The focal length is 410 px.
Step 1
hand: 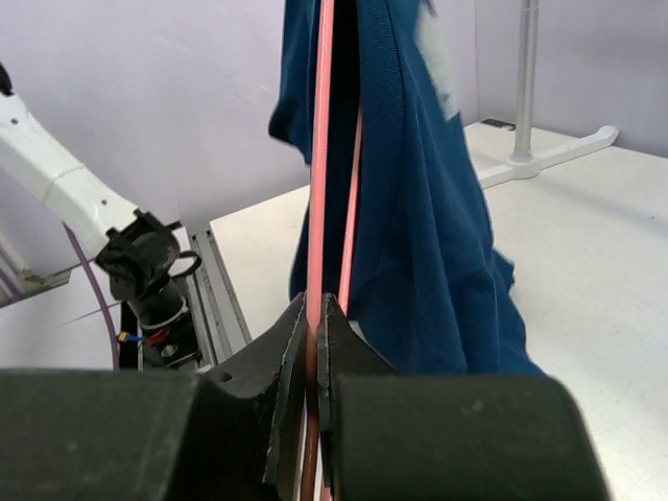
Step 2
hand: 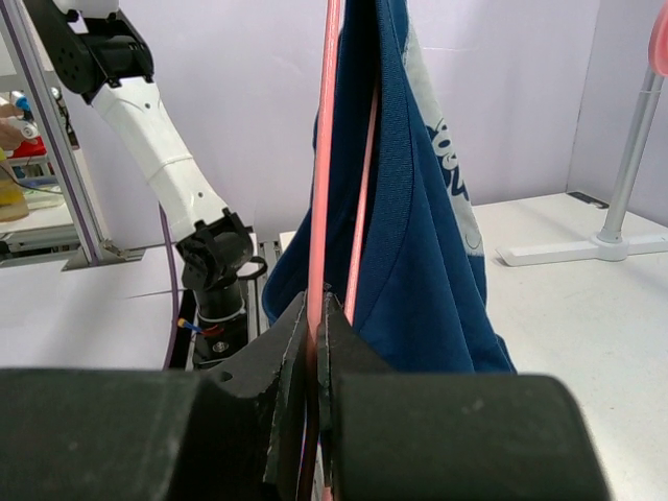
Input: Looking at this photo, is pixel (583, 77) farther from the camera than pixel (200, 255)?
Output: yep
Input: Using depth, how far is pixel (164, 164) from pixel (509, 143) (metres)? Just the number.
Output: 0.735
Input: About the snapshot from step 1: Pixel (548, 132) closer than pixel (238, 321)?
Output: nope
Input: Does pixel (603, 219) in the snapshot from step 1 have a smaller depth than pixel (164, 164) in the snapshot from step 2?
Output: nope
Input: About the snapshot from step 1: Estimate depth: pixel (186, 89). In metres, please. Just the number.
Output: 0.734
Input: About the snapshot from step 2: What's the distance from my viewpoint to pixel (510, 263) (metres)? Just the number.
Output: 0.661
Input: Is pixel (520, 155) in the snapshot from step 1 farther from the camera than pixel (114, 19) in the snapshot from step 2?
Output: yep
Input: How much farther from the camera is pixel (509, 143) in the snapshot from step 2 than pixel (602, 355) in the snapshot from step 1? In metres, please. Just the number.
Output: 0.518
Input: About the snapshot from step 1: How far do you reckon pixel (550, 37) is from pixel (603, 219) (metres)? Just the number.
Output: 0.416
